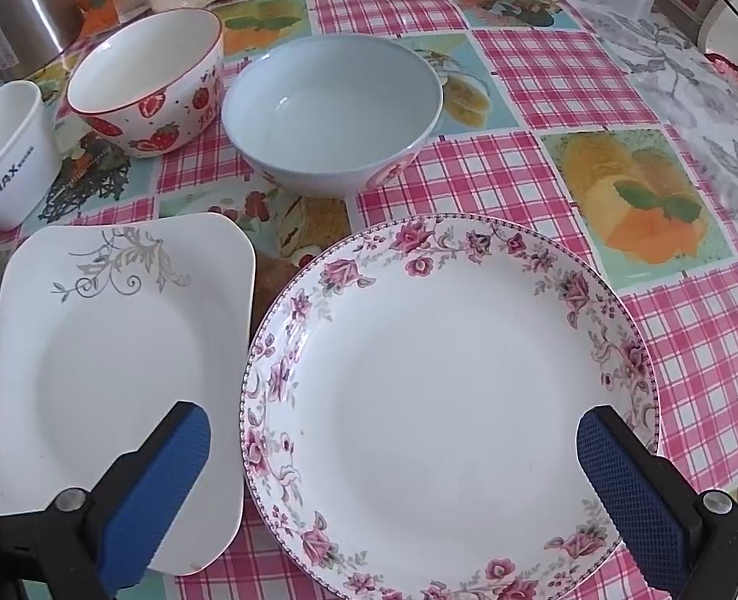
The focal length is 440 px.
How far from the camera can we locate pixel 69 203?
0.255 metres

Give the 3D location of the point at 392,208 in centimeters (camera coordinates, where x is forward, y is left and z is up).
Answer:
(24.3, -1.3, 5.1)

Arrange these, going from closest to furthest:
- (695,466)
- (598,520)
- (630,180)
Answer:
(598,520), (695,466), (630,180)

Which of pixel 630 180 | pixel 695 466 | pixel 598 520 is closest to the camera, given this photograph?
pixel 598 520

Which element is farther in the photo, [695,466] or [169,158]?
[169,158]

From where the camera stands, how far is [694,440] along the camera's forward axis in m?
0.180

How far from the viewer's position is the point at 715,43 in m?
0.316

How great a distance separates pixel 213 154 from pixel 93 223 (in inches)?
3.65

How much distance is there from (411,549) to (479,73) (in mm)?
305

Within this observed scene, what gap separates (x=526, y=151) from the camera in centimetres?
25.7

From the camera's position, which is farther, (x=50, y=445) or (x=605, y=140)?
(x=605, y=140)

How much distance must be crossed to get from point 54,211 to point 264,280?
0.179m

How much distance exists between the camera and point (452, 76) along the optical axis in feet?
0.942

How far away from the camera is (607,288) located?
186 millimetres

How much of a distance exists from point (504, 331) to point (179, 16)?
0.298 m

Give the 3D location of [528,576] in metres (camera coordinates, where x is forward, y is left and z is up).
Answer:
(0.149, -0.064, -0.115)

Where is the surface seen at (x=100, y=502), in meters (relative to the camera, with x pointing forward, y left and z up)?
(0.067, 0.051, -0.039)

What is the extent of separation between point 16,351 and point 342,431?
0.193 metres

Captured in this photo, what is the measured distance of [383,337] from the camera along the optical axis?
206mm

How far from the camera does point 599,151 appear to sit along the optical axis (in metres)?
0.257

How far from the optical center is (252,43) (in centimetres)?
31.2

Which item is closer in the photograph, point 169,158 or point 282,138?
point 282,138

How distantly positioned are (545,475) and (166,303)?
0.662 ft
